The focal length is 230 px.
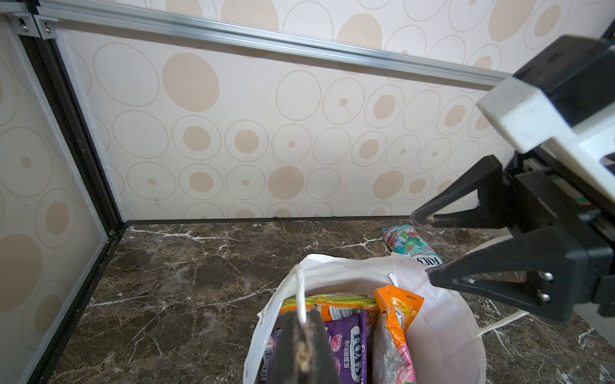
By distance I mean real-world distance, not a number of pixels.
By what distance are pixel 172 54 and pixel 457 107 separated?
2.272 feet

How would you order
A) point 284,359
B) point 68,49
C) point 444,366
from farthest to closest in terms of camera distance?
1. point 68,49
2. point 444,366
3. point 284,359

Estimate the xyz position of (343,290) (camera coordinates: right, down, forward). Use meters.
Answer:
(0.046, 0.120, 0.298)

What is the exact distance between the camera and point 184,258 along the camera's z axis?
1.681 ft

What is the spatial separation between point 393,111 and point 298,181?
11.98 inches

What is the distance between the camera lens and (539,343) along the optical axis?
515mm

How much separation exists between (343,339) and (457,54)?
2.053ft

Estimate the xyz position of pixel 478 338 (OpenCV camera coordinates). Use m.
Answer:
(0.172, 0.138, 0.234)

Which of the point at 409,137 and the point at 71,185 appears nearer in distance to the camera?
the point at 71,185

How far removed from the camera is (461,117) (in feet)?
2.140

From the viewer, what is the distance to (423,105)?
0.607m

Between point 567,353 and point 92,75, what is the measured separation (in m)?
1.097

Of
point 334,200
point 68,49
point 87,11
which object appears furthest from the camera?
point 334,200

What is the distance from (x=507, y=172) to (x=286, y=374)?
9.04 inches

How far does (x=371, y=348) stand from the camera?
0.237 metres

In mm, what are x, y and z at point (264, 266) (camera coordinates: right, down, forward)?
(-102, 164, 538)

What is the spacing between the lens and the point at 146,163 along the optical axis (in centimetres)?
52.3

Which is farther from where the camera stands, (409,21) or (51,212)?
(409,21)

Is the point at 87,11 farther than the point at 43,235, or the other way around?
the point at 43,235

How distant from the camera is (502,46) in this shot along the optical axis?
55.9 centimetres

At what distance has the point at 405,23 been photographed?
48.4cm

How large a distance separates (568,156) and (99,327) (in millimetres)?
604

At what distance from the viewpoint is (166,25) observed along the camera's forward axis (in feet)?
1.233
